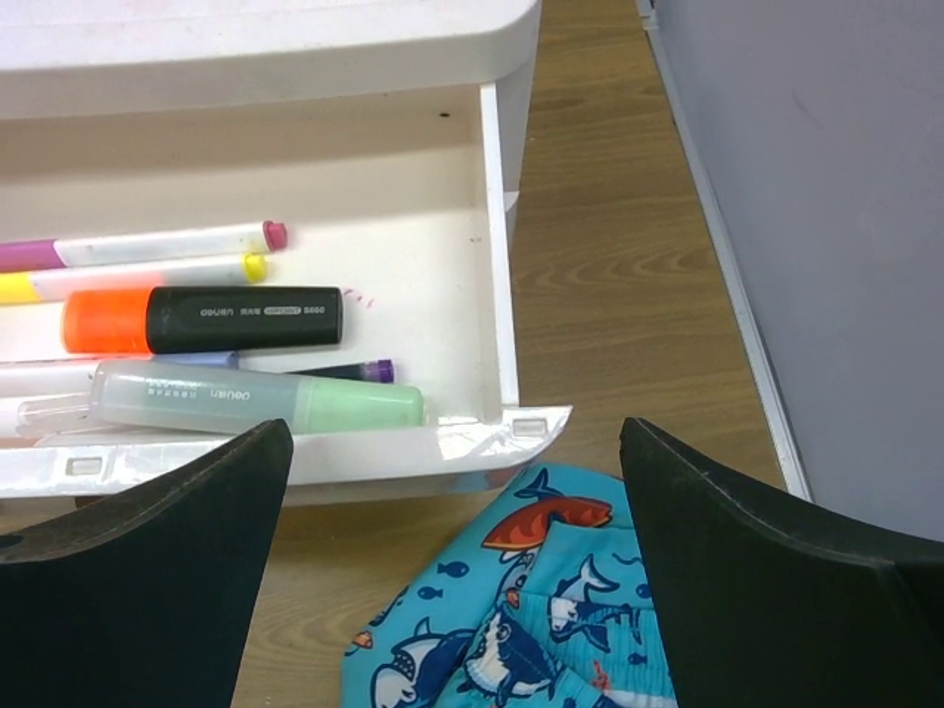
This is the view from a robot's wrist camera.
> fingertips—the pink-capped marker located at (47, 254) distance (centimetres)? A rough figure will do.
From the end effector fingertips to the pink-capped marker located at (47, 254) it is 20 centimeters.
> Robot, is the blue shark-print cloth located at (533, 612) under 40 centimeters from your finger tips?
Yes.
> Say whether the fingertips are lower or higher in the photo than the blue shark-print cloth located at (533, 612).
The fingertips are higher in the photo.
